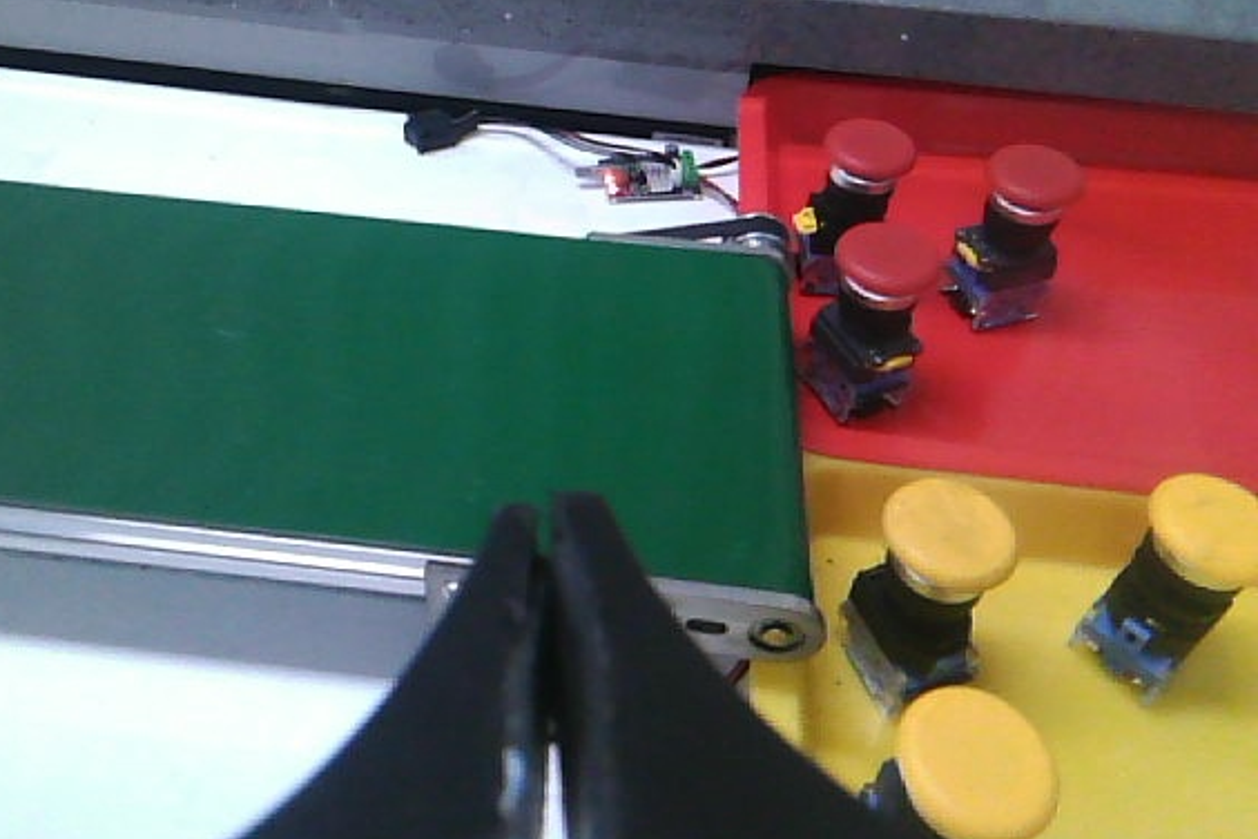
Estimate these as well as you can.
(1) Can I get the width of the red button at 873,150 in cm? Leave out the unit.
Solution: 3.6
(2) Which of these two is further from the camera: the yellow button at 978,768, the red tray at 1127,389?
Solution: red tray
